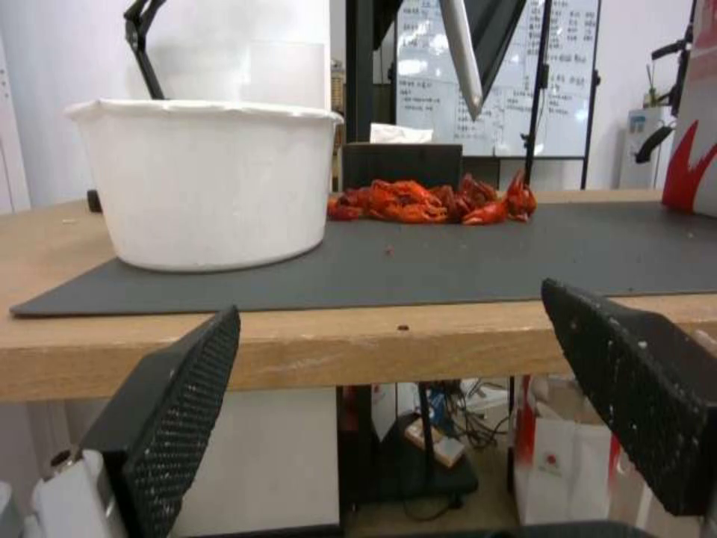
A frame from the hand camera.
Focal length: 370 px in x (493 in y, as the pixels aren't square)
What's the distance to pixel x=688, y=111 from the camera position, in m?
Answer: 0.509
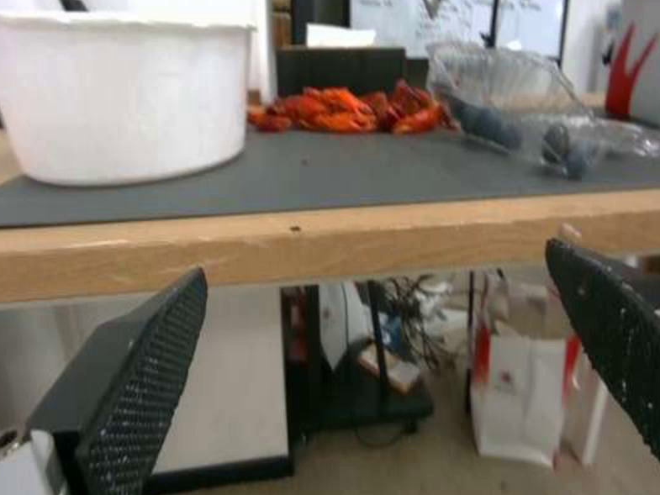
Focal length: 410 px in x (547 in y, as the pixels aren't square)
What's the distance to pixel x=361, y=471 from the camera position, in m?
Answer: 1.147
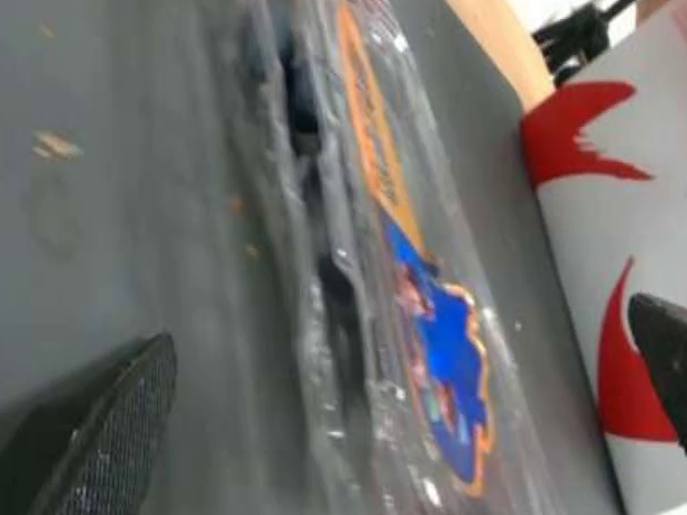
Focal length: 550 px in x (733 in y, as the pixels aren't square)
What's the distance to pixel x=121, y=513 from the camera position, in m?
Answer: 0.091
